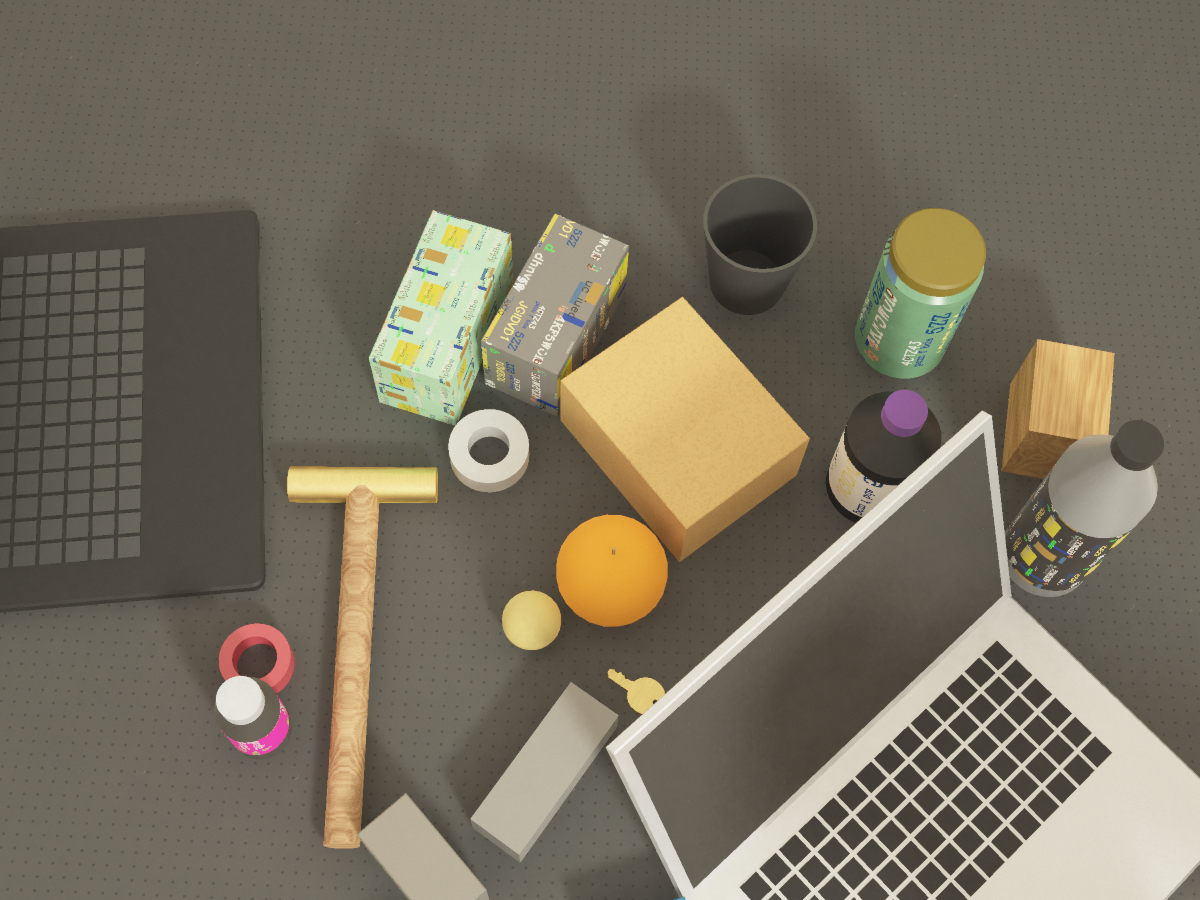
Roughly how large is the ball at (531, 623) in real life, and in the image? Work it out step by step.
Physical size ≈ 4.1 cm
Opposite edges: (531, 591), (531, 649)
Apparent size = 649 − 591 = 58 px
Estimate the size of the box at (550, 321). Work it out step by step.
Physical size ≈ 14.2 cm
Opposite edges: (510, 395), (599, 233)
Apparent size = √((599 − 510)² + (395 − 233)²) = 185 px
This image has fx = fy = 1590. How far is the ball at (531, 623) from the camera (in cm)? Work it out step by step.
Depth = focal length × physical size / apparent size = 1590 × 4.1 / 58 = 112.4 cm
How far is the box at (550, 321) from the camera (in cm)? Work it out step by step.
Depth = focal length × physical size / apparent size = 1590 × 14.2 / 185 = 122.0 cm
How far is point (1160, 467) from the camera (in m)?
1.232
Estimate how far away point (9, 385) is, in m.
1.221
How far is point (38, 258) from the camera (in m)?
1.265
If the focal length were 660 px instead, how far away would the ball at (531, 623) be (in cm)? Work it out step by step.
Depth = focal length × physical size / apparent size = 660 × 4.1 / 58 = 46.7 cm
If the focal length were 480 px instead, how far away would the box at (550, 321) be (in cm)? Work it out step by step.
Depth = focal length × physical size / apparent size = 480 × 14.2 / 185 = 36.8 cm
